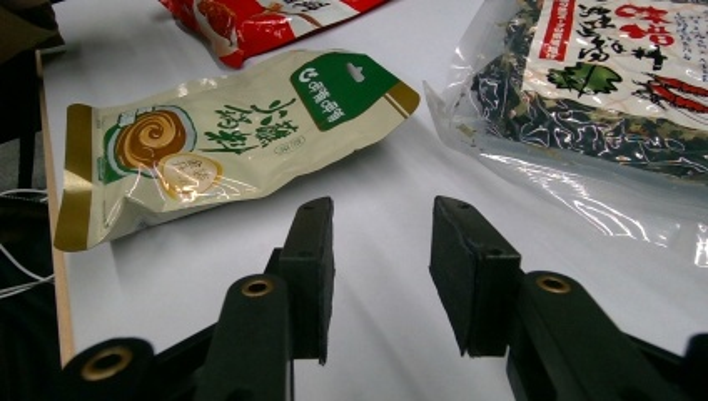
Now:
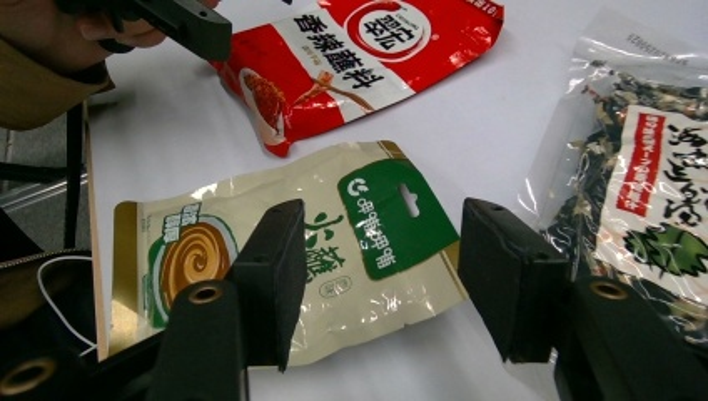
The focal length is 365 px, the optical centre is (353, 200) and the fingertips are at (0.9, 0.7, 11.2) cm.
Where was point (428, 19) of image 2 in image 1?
out of view
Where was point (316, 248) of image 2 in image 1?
[271, 124]
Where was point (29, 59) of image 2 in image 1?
out of view
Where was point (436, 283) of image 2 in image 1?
[381, 116]
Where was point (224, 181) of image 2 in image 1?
[181, 85]
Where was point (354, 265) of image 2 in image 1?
[307, 127]
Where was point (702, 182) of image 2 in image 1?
[607, 34]
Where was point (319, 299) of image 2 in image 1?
[275, 156]
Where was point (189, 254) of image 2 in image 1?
[144, 128]
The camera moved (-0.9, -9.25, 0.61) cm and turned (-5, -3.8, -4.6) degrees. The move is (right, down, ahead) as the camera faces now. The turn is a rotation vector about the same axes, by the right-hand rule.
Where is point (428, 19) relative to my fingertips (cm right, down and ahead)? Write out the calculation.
Match in image 1: out of view, so can't triangulate
Estimated depth ≈ 30.2 cm
Right of the camera ≈ 6.2 cm
Down from the camera ≈ -15.2 cm
Offset = (right, down, depth) - fingertips = (6.2, -15.2, 30.2) - (0.9, 0.7, 11.2) = (5.3, -15.9, 19.0) cm
Between the fingers? no
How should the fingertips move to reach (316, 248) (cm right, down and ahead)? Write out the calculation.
Match in image 1: (271, 124)
Lens distortion: small
Without the rotation = (271, 124) rotated by (5, 3.8, 4.6) degrees = (302, 86)
Shift in y = 86 - 248 = -162 px
Pixels from centre = 86 - 200 = -114 px
Depth = (focal length · move down - pixels from centre · move ahead) / shift = (365 · (-9.25) - (-114) · 0.61) / (-162) = (-3376.25 - (-69.54)) / (-162) = -3306.71 / (-162) = 20.4 cm
Right of the camera = (x - centre x) · depth / focal length = (316 - 353) · 20.4 / 365 = -2.1 cm
Down from the camera = (y - centre y) · depth / focal length = (248 - 200) · 20.4 / 365 = 2.7 cm
Offset = (right, down, depth) - fingertips = (-2.1, 2.7, 20.4) - (0.9, 0.7, 11.2) = (-3.0, 2.0, 9.2) cm
Between the fingers? no
